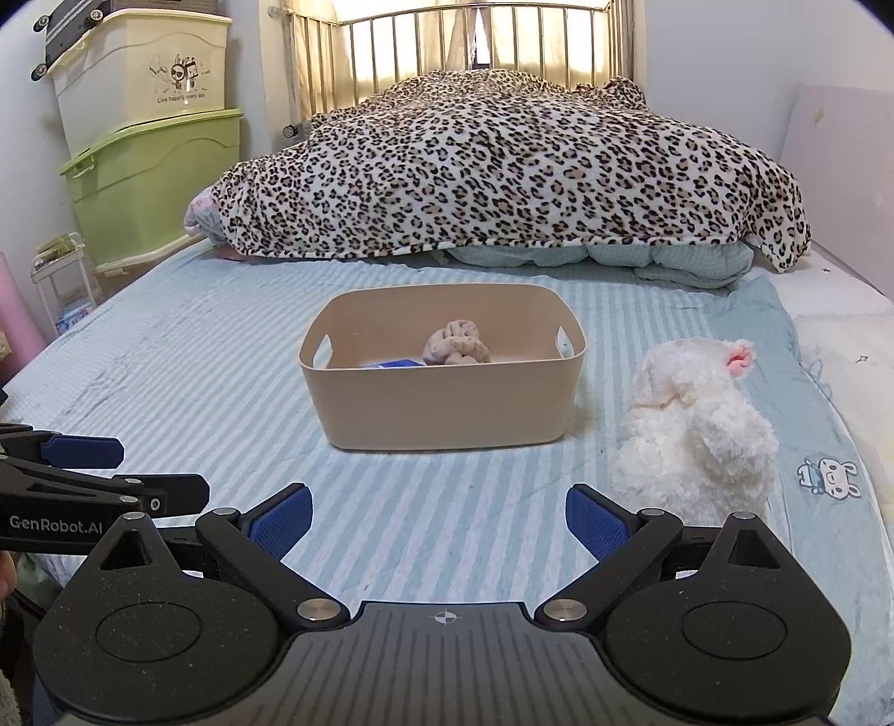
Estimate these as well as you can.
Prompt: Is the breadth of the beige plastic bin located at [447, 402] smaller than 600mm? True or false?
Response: true

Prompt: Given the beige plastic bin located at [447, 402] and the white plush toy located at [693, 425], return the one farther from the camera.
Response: beige plastic bin

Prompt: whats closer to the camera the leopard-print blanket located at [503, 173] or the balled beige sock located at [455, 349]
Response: balled beige sock

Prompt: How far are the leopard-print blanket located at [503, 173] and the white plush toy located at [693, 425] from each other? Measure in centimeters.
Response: 61.8

